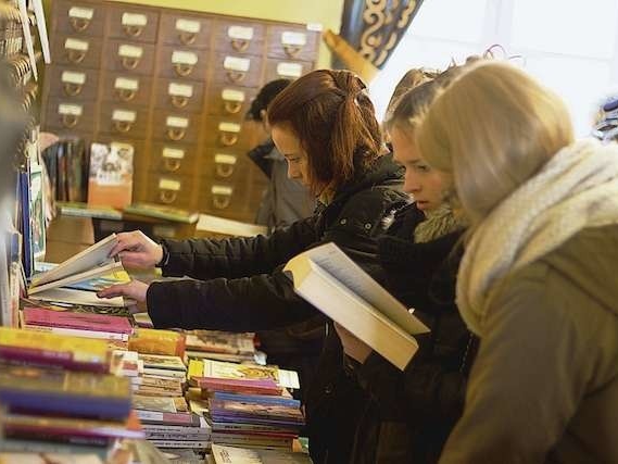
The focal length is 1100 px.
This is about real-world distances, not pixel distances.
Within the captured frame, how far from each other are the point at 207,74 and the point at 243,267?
310 cm

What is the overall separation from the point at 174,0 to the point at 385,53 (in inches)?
50.8

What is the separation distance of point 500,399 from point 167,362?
155cm

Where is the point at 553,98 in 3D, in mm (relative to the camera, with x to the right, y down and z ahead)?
(386, -211, 1729)

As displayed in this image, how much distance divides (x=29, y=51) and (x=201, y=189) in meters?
3.00

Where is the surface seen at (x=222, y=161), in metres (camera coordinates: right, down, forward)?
(-0.50, -0.41, 6.31)

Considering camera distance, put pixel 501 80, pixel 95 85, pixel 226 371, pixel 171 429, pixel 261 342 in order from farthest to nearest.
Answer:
pixel 95 85 > pixel 261 342 > pixel 226 371 > pixel 171 429 > pixel 501 80

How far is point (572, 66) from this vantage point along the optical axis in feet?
23.2

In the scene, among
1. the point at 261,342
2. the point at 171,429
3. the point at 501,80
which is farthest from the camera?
the point at 261,342

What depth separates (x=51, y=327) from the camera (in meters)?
2.56

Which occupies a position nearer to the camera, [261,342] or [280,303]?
[280,303]

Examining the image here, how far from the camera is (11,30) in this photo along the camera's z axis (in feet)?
8.66

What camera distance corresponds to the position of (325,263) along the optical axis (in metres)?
2.06

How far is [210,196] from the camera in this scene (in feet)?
20.7

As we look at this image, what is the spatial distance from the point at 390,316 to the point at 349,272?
0.45ft

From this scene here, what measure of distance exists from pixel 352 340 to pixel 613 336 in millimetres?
607

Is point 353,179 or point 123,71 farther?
point 123,71

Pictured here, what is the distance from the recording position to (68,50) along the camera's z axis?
20.0 feet

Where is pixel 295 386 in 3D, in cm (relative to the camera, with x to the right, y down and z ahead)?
(-4, 43, 308)

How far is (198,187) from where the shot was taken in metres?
6.31

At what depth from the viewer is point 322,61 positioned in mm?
6691

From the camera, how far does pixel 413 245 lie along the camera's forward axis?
215cm

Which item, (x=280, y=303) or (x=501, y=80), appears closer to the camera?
(x=501, y=80)
